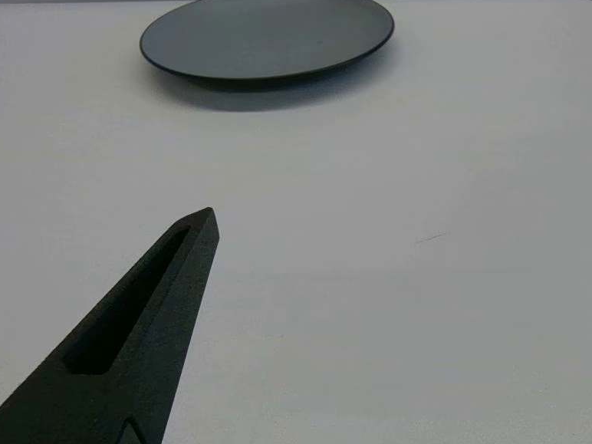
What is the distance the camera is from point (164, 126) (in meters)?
0.39

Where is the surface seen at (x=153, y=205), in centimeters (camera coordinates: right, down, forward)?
(-8.3, -0.9, 30.8)

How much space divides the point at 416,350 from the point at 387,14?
35.4 cm

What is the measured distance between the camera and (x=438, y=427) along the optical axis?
0.18 m

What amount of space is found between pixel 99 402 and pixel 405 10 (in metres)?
0.54

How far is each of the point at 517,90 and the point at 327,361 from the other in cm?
29.4

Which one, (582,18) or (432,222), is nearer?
(432,222)

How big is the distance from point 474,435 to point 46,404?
0.490ft

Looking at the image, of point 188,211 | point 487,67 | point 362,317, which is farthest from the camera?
point 487,67

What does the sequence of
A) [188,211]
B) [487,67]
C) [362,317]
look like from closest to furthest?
[362,317] → [188,211] → [487,67]

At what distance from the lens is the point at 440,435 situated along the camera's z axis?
17.4 cm

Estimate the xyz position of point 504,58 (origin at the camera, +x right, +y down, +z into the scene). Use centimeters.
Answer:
(18.8, -14.7, 43.0)

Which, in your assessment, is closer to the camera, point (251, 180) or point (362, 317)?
point (362, 317)

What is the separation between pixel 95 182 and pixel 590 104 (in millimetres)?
358

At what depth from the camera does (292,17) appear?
1.668 ft

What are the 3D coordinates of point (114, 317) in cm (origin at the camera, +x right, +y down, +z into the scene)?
(-3.2, 1.7, 9.4)

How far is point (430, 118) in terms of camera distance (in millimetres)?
362

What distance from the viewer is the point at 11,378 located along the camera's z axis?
21.9 centimetres

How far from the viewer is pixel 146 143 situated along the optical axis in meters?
0.37

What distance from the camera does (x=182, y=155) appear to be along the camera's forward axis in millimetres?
352

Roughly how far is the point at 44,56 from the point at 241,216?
34.5cm

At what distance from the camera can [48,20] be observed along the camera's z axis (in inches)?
23.32

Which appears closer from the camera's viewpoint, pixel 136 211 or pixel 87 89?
pixel 136 211
